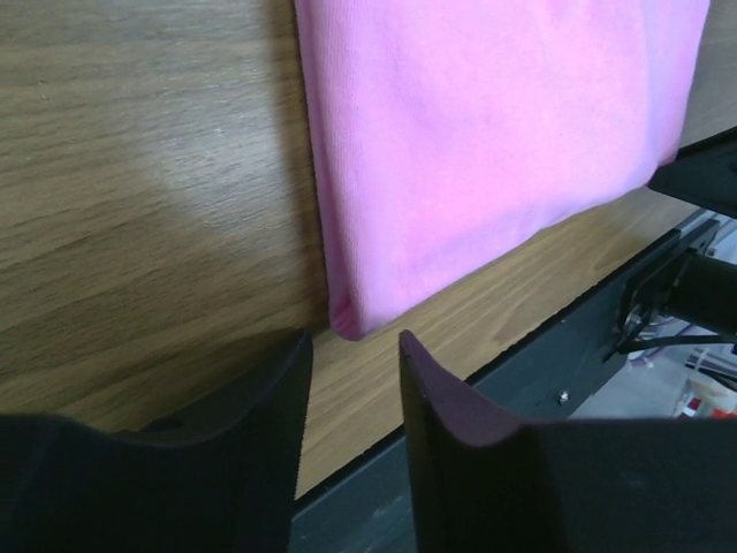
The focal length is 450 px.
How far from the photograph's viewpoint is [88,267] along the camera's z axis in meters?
0.10

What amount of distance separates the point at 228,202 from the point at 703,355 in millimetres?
815

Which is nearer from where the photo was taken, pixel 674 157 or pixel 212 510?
pixel 212 510

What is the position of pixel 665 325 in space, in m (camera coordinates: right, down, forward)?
(0.281, 0.042, 0.428)

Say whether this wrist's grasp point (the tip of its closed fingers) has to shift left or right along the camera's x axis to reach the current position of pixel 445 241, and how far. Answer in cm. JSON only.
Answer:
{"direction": "right", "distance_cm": 3.1}

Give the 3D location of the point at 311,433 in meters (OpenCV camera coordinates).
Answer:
(-0.023, 0.059, 0.174)

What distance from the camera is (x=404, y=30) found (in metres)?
0.12

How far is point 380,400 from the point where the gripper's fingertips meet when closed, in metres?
0.06

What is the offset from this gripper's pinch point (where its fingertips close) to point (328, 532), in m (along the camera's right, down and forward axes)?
(-0.013, 0.097, 0.057)

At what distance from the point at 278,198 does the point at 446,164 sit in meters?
0.06

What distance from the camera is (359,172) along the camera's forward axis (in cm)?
12.3

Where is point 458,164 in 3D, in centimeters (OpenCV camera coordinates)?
(2.9, -3.8, 14.7)

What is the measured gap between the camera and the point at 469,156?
0.15 meters

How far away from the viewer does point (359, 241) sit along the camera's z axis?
0.13 metres

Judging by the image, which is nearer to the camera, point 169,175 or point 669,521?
point 669,521

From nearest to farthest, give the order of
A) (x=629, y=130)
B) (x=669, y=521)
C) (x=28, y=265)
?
(x=669, y=521)
(x=28, y=265)
(x=629, y=130)

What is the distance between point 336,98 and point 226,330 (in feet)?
0.23

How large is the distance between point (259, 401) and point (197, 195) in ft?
0.18

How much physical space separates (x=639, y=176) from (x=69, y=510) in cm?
26.5

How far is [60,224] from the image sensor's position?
9.3 cm

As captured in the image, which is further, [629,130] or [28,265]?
[629,130]

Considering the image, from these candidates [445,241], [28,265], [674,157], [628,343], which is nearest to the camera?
[28,265]

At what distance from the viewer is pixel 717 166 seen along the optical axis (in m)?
0.23

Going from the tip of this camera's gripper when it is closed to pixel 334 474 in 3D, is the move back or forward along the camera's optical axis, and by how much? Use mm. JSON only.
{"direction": "forward", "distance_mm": 50}

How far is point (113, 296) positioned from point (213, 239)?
2.7 cm

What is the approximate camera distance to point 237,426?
7.1 centimetres

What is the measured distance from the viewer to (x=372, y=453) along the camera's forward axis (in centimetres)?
21.0
